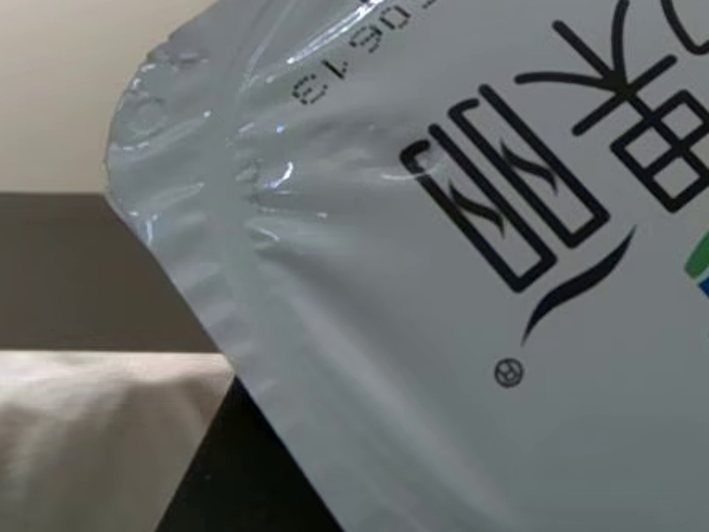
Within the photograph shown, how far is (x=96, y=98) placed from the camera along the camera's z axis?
18.65 inches

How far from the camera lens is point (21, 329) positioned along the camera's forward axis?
0.489m

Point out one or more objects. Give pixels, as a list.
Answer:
- cup (628, 218)

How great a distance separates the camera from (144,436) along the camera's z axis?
0.725m

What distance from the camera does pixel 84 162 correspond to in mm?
440

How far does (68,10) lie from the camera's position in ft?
1.763

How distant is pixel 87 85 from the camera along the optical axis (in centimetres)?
48.4

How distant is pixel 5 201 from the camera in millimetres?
434
